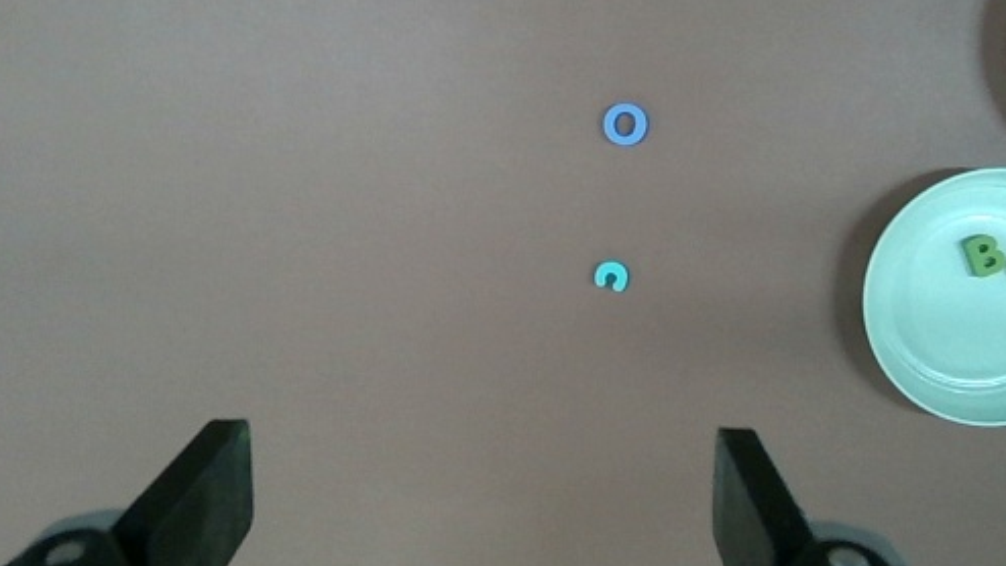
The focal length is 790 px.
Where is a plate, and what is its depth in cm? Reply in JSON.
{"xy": [972, 343], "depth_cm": 61.4}
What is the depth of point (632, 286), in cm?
62.4
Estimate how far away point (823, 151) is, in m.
0.613
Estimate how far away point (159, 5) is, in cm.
61.9
